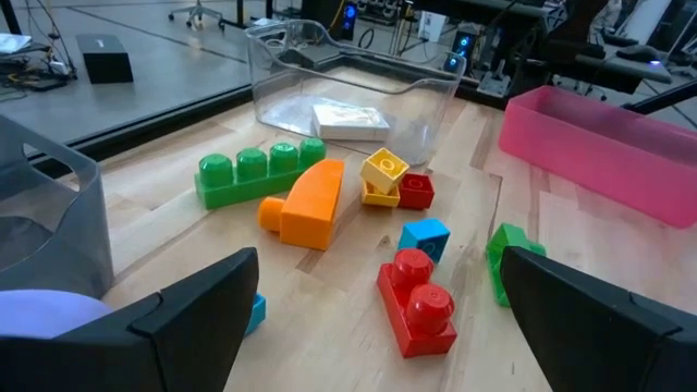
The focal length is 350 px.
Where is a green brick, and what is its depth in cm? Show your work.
Pixel: (263, 175)
Edge pixels: (195, 186), (325, 153)
Span in pixels = sqrt((325 - 195)^2 + (186 - 153)^2) = 134 px
Real span: about 12.1 cm
Depth = focal length * real span / span in pixels = 350 * 12.1 / 134 = 31.6 cm
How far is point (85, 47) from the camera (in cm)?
242.7
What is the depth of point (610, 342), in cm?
6.8
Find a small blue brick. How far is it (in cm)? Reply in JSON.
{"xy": [425, 233], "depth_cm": 26.5}
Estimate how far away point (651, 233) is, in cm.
37.6
